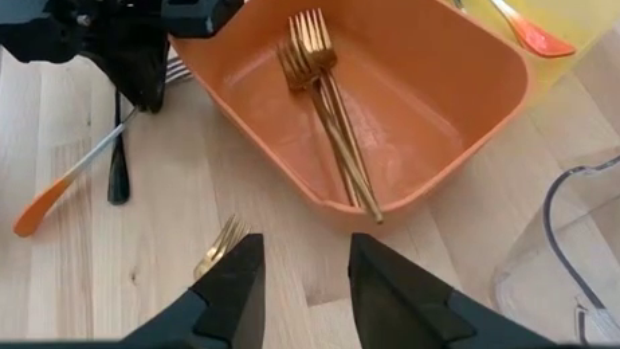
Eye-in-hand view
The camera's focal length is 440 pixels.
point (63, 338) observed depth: 10.4 in.
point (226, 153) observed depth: 12.8 in.
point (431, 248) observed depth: 11.2 in.
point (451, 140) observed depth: 12.5 in.
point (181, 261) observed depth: 11.3 in.
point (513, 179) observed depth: 12.1 in.
